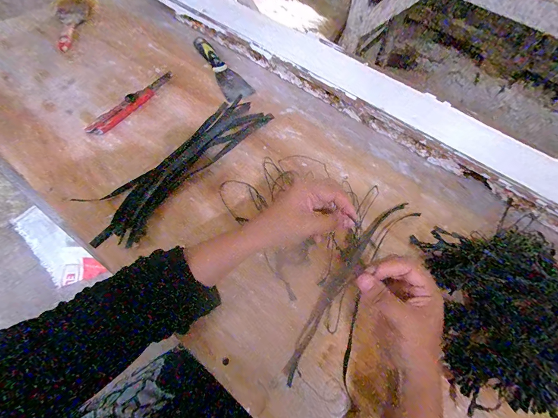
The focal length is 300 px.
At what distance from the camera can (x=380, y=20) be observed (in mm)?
1289

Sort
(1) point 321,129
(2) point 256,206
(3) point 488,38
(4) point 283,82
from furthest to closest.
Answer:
(3) point 488,38
(4) point 283,82
(1) point 321,129
(2) point 256,206

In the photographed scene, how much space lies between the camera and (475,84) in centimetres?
202.1

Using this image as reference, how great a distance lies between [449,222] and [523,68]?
2014mm

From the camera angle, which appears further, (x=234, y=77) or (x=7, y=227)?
(x=7, y=227)

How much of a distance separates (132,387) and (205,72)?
22.25 inches

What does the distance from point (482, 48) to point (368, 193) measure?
6.815 ft

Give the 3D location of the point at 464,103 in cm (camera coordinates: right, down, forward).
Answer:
(128.4, -73.2, 211.0)

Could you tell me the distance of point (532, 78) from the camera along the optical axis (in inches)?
71.52

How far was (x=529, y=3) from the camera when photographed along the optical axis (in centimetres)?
99.1

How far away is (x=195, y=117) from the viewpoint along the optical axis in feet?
1.814

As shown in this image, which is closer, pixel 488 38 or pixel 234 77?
pixel 234 77

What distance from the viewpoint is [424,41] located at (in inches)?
80.59

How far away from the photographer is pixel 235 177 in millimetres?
482

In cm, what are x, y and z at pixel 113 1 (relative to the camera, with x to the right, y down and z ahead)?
(-40.0, -50.3, 72.7)

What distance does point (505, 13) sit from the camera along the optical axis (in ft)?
3.411

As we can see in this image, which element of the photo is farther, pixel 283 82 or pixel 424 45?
pixel 424 45

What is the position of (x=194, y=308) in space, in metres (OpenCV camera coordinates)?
(-0.100, 0.118, 0.361)

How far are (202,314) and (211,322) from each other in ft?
0.049

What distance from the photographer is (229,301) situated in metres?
0.382

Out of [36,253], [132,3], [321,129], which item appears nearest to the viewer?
[321,129]

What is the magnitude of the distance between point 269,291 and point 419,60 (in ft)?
7.593

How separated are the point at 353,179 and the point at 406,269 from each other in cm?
25.4
